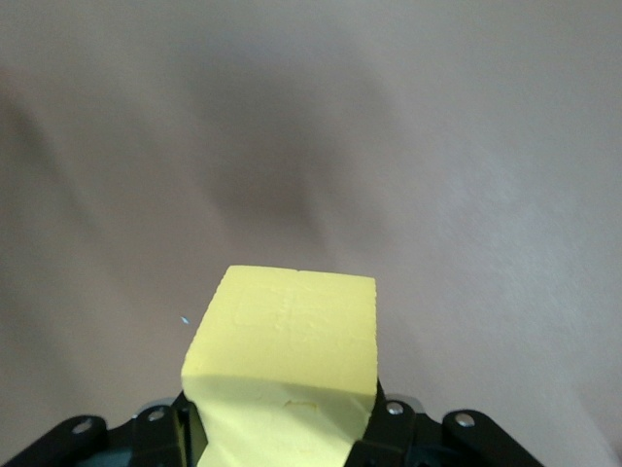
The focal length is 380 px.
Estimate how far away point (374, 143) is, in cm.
27.0
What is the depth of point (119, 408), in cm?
38.1
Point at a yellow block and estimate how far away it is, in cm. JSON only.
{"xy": [279, 372], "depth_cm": 11.4}
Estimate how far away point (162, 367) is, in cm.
35.7
